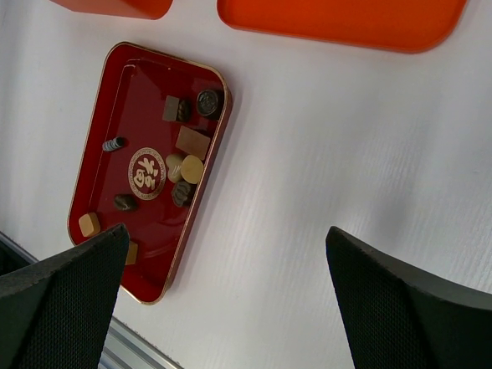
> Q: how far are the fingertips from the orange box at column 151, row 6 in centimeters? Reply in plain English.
The orange box at column 151, row 6 lies roughly 26.8cm from the fingertips.
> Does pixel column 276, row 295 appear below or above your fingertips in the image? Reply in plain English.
In the image, pixel column 276, row 295 is below the fingertips.
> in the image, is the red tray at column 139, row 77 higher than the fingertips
Yes.
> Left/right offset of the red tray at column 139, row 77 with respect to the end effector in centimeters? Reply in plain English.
The TCP must translate sideways to align with the red tray at column 139, row 77, by 9.7cm left.
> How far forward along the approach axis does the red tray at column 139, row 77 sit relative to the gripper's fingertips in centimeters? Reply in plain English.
The gripper's remaining advance to be level with the red tray at column 139, row 77 is 23.4cm.
